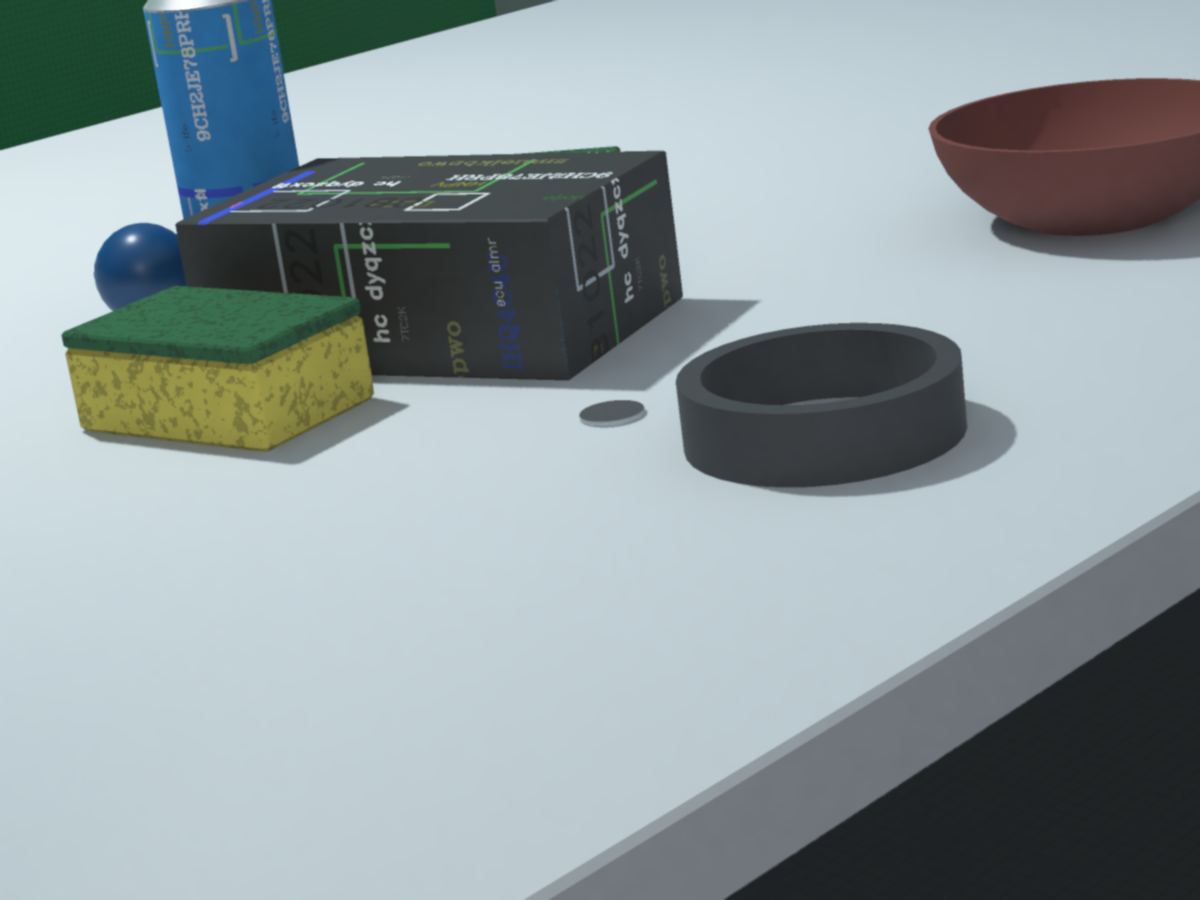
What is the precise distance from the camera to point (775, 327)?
876 millimetres

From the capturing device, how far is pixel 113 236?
984 mm

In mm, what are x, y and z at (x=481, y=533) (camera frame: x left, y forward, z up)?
(36, 711, -25)

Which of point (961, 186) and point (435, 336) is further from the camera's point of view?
point (961, 186)

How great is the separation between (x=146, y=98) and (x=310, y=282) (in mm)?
3392

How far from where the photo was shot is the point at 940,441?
0.72 metres

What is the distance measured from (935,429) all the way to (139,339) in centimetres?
29.0

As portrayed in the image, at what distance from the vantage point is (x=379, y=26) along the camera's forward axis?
182.30 inches

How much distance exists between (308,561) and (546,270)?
0.571 feet

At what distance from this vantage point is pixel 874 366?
78.0 centimetres

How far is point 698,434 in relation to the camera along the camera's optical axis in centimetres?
73.2

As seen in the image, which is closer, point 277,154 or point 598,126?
point 277,154

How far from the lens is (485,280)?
33.29 inches

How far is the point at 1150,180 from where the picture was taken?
90.2 centimetres

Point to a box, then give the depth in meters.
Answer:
(459, 254), 0.847 meters

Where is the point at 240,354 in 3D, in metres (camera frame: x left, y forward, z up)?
(0.123, 0.800, 0.033)

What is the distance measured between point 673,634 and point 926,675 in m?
0.07

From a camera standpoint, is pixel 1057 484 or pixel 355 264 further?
pixel 355 264
